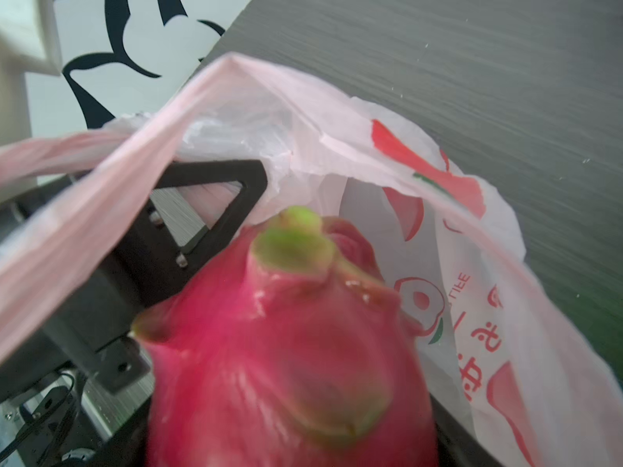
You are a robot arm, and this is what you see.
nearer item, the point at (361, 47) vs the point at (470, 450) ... The point at (470, 450)
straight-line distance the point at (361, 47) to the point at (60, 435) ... 539 millimeters
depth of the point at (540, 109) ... 295 millimeters
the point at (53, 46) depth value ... 84 millimeters
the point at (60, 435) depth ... 244 millimeters
